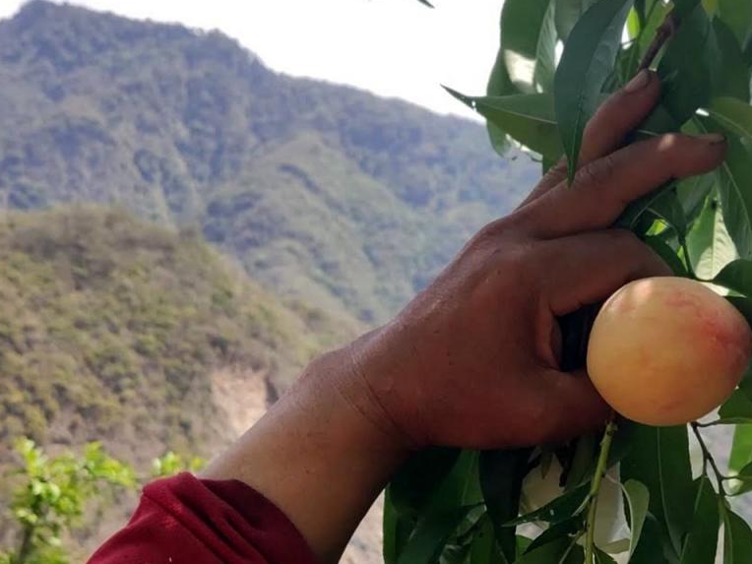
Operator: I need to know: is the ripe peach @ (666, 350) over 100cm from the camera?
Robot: no
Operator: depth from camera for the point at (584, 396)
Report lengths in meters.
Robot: I'd say 0.675m.
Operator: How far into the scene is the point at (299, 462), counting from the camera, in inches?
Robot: I'd say 29.1in.
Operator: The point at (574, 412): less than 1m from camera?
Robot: yes
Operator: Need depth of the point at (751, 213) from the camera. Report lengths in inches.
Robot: About 27.8in.
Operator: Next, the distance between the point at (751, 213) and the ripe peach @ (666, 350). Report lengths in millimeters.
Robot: About 110mm.
